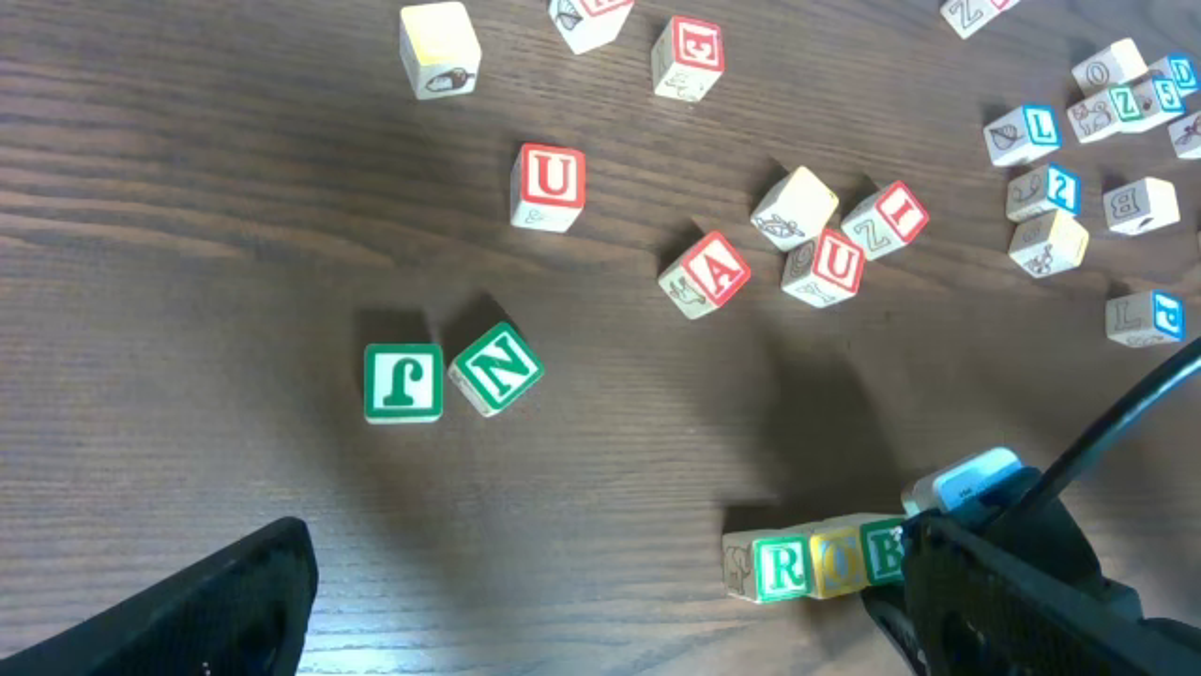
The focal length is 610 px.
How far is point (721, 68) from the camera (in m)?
0.333
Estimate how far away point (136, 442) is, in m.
0.239
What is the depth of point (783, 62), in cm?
39.0
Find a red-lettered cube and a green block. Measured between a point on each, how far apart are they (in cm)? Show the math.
Red-lettered cube: pixel (548, 181), depth ~ 28.6 cm
Green block: pixel (402, 367), depth ~ 24.9 cm
Difference across the image ~ 10.2 cm
Depth difference = 28.6 - 24.9 = 3.7 cm
Distance = sqrt(difference across the image**2 + depth difference**2) = sqrt(10.2**2 + 3.7**2) = 10.9 cm
